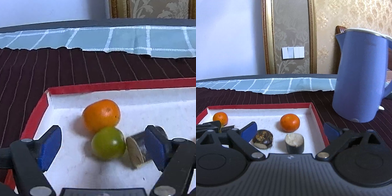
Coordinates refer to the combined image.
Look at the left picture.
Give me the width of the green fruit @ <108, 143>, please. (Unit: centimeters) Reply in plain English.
A gripper closing on the green fruit @ <108, 143> needs an opening of about 3.4 centimetres.
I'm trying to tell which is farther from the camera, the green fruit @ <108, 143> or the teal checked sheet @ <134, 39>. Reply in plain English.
Comparing the teal checked sheet @ <134, 39> and the green fruit @ <108, 143>, the more distant object is the teal checked sheet.
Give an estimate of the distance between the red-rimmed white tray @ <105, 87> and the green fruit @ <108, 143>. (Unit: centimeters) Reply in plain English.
The distance separating the red-rimmed white tray @ <105, 87> and the green fruit @ <108, 143> is roughly 8.7 centimetres.
